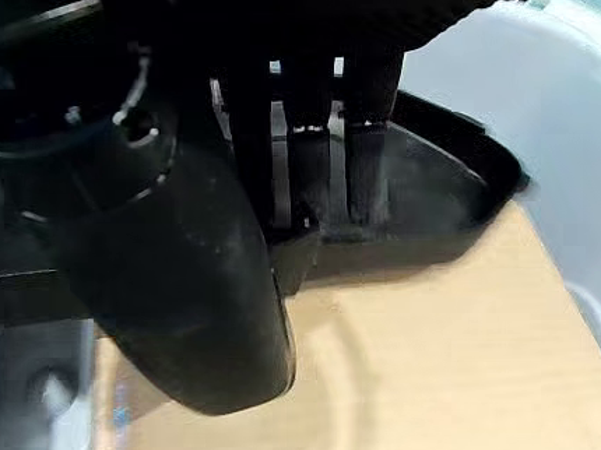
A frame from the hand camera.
Input: Which is farther away in this picture, point x=586, y=446 or point x=322, y=111?
Output: point x=586, y=446
Input: Estimate the true distance between point x=586, y=446 and point x=499, y=445. Use m.
Output: 0.046 m
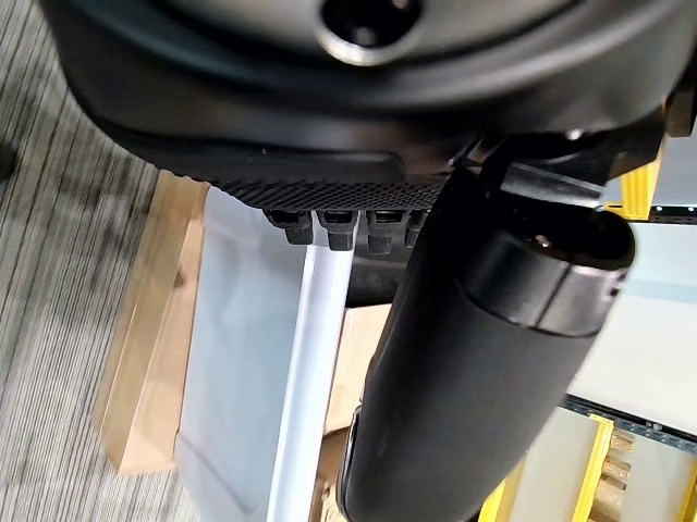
Input: Which is farther away in this picture, point x=27, y=332 or point x=542, y=419?
Output: point x=27, y=332
Input: Estimate the true distance between point x=27, y=374 and point x=510, y=448. Use m.
Output: 0.672 m
